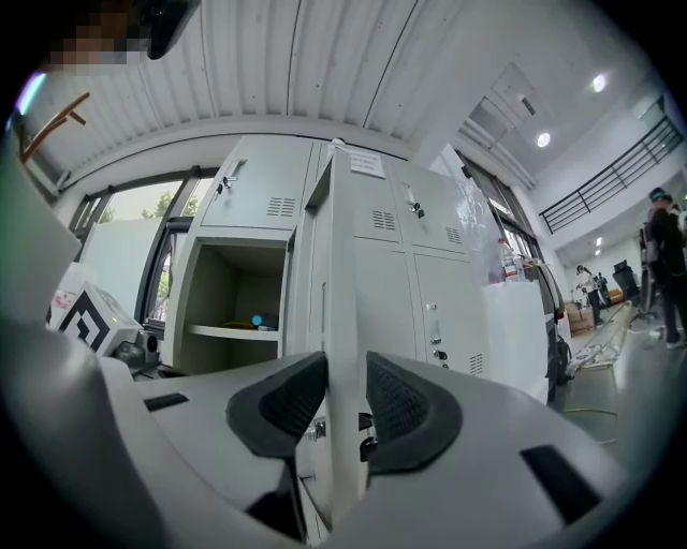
Question: What's the length of the vector from pixel 486,354 to pixel 251,400?
A: 40 cm B: 64 cm
Answer: B

Question: Less than 20 cm from the camera: is that where pixel 406,236 is?
A: No B: Yes
Answer: A

Question: Where along the depth axis is the locker door at 344,248, counting from the camera?
A: 12 cm B: 26 cm
Answer: A

Question: What's the distance to pixel 292,412 from the camera position?
A: 3 cm B: 4 cm C: 7 cm D: 11 cm
Answer: C

Question: Tell which is farther away: pixel 201,272 or pixel 272,139.
A: pixel 201,272 B: pixel 272,139
Answer: B

Question: Guess how far pixel 251,400 is from the lens.
A: 7 cm B: 5 cm
Answer: B

